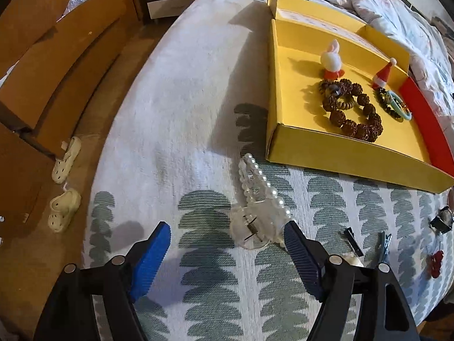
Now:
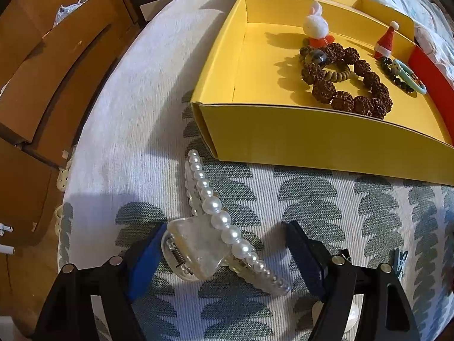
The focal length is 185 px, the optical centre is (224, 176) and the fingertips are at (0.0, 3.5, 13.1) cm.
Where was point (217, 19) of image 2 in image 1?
[249, 39]
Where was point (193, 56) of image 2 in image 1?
[236, 72]
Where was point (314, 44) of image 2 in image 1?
[328, 75]
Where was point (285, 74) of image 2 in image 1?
[308, 100]
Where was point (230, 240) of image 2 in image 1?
[284, 216]
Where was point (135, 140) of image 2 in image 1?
[196, 139]
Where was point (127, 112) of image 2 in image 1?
[181, 113]
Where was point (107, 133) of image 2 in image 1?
[157, 129]
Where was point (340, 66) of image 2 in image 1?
[347, 97]
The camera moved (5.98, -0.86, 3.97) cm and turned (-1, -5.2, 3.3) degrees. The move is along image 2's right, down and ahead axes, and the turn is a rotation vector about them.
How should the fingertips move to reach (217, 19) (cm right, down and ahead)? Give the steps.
In image 1: (249, 39)
Lens distortion: too large to triangulate
Estimated depth: about 19.5 cm
Right of the camera: about -1.0 cm
Down from the camera: about -22.5 cm
Offset = (right, down, depth) - fingertips = (-1.0, -22.5, 19.5) - (0.0, 3.5, 13.1) = (-1.0, -26.0, 6.4) cm
Between the fingers? no
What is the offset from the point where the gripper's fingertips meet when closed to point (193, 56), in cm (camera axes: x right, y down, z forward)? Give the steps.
In image 1: (236, 72)
Lens distortion: too large to triangulate
Estimated depth: about 16.8 cm
Right of the camera: about -3.3 cm
Down from the camera: about -12.9 cm
Offset = (right, down, depth) - fingertips = (-3.3, -12.9, 16.8) - (0.0, 3.5, 13.1) = (-3.3, -16.4, 3.7) cm
Between the fingers? no
